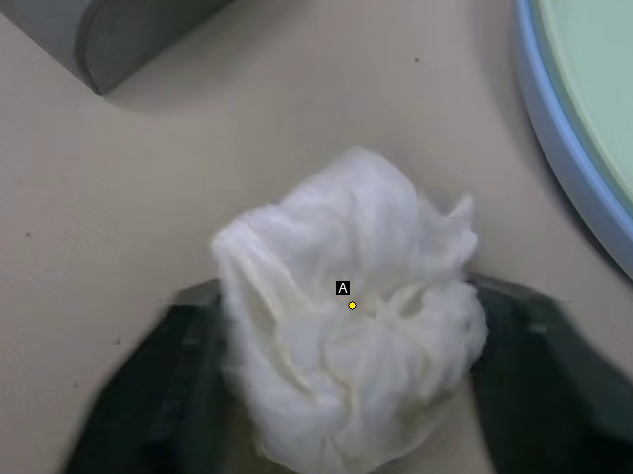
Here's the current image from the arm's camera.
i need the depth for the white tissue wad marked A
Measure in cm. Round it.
Approximately 8 centimeters
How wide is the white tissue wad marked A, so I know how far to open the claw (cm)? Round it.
Approximately 4 centimeters
